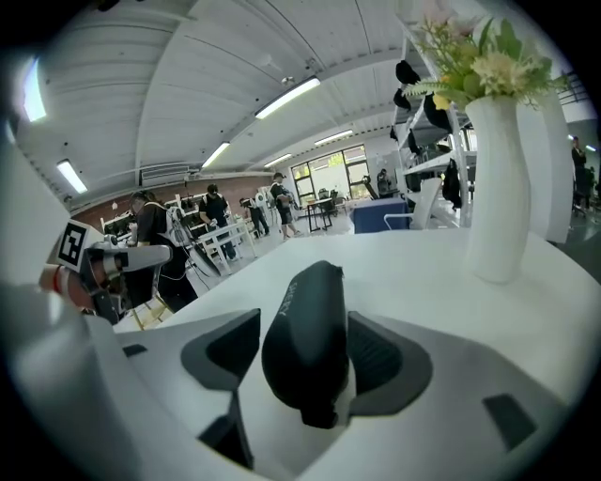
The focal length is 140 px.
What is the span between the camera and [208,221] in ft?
8.827

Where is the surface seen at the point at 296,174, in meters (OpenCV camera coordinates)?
(-0.263, -2.564, 5.086)

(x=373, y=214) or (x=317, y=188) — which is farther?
(x=317, y=188)

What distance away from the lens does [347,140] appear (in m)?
4.451

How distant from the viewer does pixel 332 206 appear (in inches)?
199.62

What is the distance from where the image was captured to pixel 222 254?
91.06 inches

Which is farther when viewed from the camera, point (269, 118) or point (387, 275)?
point (269, 118)

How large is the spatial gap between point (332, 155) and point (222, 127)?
12.191ft

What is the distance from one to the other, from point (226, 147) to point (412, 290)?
4764mm

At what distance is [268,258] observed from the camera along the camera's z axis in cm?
45.5

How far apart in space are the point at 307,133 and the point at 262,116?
86.44 inches

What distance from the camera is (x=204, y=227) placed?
3611 mm

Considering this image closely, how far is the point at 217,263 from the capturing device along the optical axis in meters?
3.257

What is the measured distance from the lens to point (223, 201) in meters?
2.838

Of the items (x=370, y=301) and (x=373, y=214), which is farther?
(x=373, y=214)

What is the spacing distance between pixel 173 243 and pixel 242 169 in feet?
15.544

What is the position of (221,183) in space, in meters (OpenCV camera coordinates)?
(-2.834, -2.000, 4.294)
